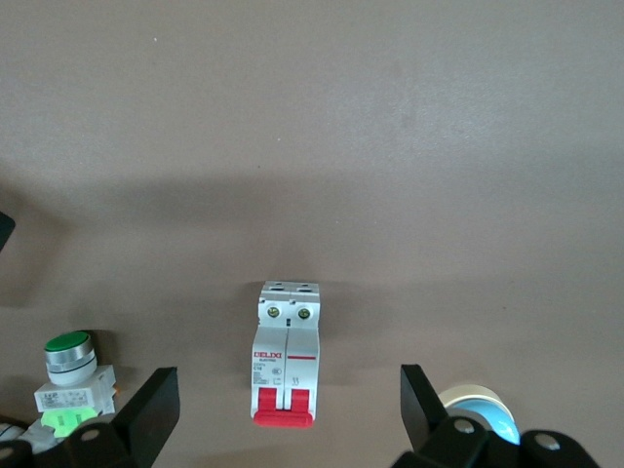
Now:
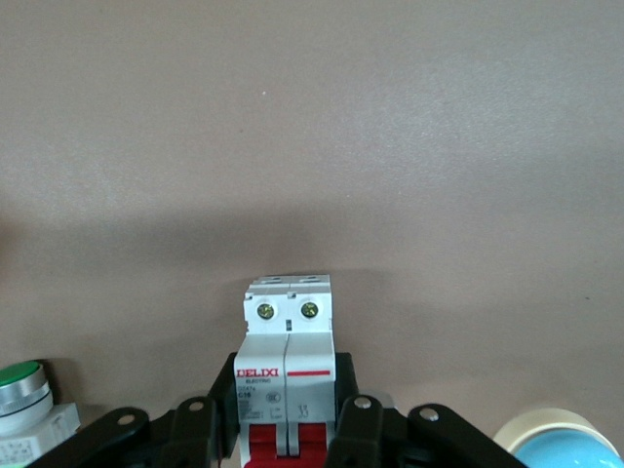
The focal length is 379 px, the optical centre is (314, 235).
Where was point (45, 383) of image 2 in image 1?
[92, 349]
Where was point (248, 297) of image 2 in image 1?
[261, 301]
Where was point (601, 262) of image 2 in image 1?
[518, 283]
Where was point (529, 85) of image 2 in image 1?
[480, 150]
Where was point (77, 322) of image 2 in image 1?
[117, 303]
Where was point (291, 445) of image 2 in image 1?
[285, 402]
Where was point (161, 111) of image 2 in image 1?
[194, 145]
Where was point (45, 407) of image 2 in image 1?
[92, 367]
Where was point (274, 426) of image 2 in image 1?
[275, 390]
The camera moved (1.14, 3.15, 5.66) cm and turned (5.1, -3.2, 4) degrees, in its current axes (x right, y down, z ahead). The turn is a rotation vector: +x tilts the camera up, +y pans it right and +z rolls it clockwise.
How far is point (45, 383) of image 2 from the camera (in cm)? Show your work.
Same point in image 1: (92, 349)
Lens distortion: small
Corrected for the turn = (92, 349) rotated by (-5.1, 3.2, -4) degrees = (122, 398)
Parallax in x = 122 − 45 = 77 px
Pixels from centre = 122 − 314 = -192 px
Depth = (focal length × move right − pixels from centre × move ahead) ÷ parallax = (379 × 1.14 − (-192) × 5.66) ÷ 77 = (432.06 − (-1086.72)) ÷ 77 = 1518.78 ÷ 77 = 19.7 cm
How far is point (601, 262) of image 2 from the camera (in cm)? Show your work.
Same point in image 1: (518, 283)
Lens distortion: small
Corrected for the turn = (518, 283) rotated by (-5.1, 3.2, -4) degrees = (554, 304)
Parallax in x = 554 − 601 = -47 px
Pixels from centre = 554 − 314 = 240 px
Depth = (focal length × move right − pixels from centre × move ahead) ÷ parallax = (379 × 1.14 − 240 × 5.66) ÷ (-47) = (432.06 − 1358.4) ÷ (-47) = -926.34 ÷ (-47) = 19.7 cm
